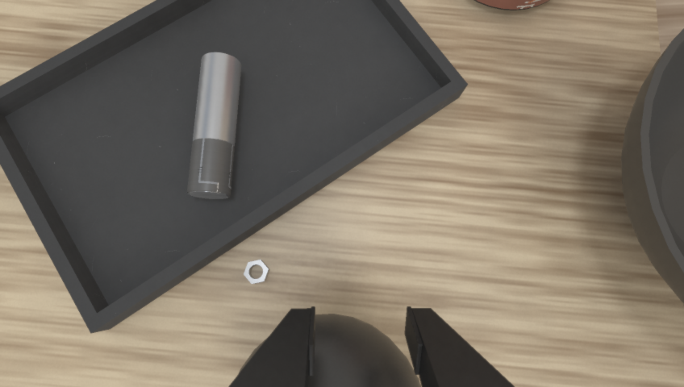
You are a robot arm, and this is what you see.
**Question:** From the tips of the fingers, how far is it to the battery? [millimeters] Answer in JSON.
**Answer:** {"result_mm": 105}

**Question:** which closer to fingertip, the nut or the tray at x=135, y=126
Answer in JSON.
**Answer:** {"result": "nut"}

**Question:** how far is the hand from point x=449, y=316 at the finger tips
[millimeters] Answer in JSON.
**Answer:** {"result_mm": 75}

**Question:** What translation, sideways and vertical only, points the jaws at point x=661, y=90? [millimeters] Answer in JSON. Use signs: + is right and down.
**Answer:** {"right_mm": 140, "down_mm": -59}

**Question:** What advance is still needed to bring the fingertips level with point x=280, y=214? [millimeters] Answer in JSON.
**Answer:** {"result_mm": 70}

